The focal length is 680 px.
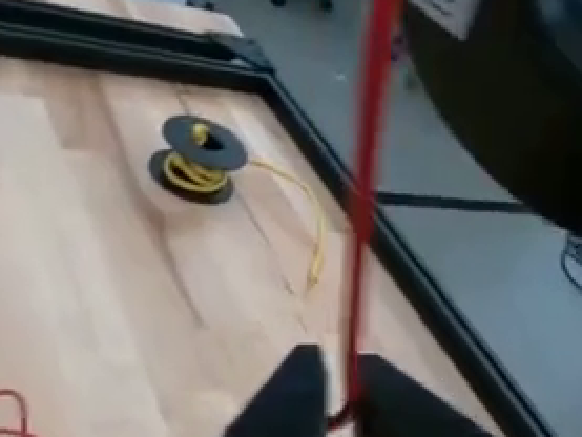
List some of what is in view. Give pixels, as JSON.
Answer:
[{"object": "red cord", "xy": [375, 112]}]

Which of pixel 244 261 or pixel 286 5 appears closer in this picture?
pixel 244 261

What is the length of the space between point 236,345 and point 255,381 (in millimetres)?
27

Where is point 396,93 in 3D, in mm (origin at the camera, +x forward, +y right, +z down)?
(3176, 478, -568)

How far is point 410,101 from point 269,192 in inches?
107.45

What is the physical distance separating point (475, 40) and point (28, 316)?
0.328 meters

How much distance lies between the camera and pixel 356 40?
3515 mm

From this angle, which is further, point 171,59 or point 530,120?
point 171,59

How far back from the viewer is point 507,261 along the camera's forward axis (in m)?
2.340

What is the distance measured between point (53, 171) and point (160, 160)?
8.7 cm

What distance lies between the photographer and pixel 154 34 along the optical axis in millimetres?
659

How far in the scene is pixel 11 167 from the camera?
0.450 m

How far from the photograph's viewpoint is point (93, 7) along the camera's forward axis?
685 mm

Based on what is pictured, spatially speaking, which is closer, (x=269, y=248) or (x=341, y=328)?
(x=341, y=328)

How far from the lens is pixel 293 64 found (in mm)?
2953

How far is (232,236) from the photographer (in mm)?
489

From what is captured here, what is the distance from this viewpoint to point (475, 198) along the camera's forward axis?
8.677 ft

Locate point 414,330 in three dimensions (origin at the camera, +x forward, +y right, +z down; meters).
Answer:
(0.489, 0.089, 0.081)
